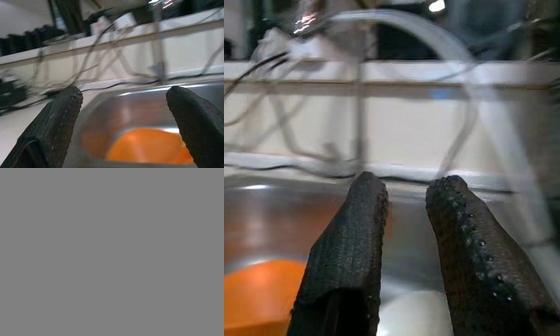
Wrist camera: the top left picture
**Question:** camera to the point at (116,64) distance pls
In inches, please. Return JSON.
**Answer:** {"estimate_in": 24.0}

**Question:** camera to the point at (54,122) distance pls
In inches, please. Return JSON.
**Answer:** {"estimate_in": 2.5}

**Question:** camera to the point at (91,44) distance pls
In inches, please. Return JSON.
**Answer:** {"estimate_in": 22.8}

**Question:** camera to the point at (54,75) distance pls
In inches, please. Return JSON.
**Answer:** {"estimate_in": 27.0}

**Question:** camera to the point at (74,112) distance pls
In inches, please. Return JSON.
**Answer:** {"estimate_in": 3.5}

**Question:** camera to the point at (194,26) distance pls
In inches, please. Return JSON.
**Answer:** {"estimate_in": 19.6}

